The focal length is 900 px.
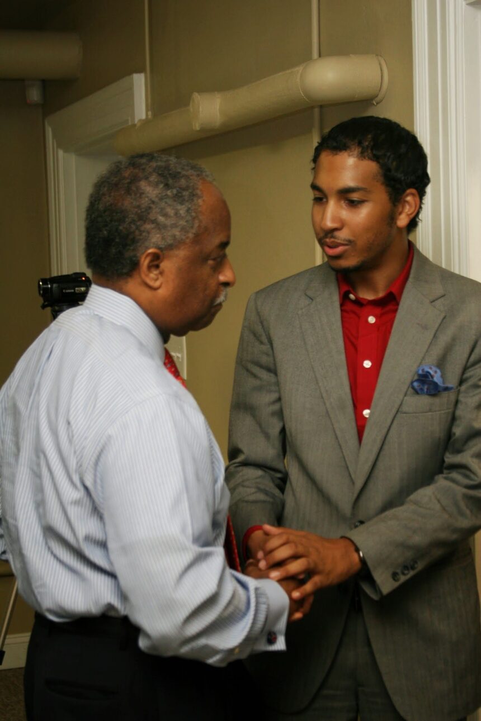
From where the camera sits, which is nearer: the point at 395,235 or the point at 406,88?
the point at 395,235

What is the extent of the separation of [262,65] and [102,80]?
1.47 metres

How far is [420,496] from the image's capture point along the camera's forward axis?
1.73 meters

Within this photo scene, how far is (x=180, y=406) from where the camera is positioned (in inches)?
49.1

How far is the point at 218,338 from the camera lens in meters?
3.29

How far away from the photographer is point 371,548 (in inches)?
66.7

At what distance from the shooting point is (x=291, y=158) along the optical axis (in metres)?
2.78

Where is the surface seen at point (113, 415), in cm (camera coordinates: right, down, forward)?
(-17, 8, 122)

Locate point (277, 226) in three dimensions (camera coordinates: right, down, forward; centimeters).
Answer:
(12, -43, 290)

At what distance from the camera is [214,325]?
10.9 ft

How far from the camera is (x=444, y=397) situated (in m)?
1.77

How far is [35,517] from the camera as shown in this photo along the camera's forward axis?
4.41 feet

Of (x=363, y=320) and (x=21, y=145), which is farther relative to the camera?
(x=21, y=145)

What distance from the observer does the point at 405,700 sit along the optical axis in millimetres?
1743

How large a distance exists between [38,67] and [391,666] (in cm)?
350

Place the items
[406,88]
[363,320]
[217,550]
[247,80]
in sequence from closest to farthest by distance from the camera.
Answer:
1. [217,550]
2. [363,320]
3. [406,88]
4. [247,80]

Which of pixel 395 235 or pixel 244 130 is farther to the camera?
pixel 244 130

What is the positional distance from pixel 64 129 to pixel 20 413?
344 centimetres

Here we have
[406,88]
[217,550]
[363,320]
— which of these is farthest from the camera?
[406,88]

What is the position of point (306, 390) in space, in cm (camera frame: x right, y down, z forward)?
(14, 6, 186)

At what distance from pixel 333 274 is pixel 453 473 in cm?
51

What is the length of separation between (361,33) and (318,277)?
85 centimetres

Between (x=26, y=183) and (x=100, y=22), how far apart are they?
1.12m
